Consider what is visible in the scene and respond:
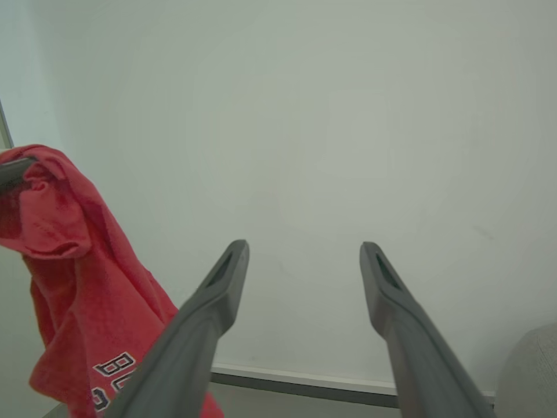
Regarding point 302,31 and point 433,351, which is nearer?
point 433,351

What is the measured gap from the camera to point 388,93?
50.0cm

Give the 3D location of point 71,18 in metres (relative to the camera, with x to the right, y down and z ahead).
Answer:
(-0.499, -0.459, 0.741)

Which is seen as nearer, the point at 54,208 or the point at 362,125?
the point at 54,208

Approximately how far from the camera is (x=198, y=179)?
0.704m

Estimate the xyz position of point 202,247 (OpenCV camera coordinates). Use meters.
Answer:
(-0.195, 0.100, 0.745)

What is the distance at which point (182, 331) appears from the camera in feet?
0.236

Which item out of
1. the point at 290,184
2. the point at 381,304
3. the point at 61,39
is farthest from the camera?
the point at 61,39

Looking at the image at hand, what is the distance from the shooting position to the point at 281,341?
2.357 feet

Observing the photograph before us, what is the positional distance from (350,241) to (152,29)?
62.3 centimetres

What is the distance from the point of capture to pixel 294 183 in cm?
60.9

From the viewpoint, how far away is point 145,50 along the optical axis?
0.678 meters

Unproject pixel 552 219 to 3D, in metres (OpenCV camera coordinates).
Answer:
(0.469, 0.016, 0.430)

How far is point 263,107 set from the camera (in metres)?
0.599

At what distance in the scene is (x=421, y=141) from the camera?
493 millimetres

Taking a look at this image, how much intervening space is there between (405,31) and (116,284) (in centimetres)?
54.4

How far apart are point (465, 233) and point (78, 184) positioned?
1.851 feet

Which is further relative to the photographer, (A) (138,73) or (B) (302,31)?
(A) (138,73)

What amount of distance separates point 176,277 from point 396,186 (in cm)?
62.6

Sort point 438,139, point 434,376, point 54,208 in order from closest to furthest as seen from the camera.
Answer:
1. point 434,376
2. point 54,208
3. point 438,139

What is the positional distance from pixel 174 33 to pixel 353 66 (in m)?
0.388

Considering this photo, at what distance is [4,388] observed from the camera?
2.125 ft

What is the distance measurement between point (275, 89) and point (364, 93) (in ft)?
0.569
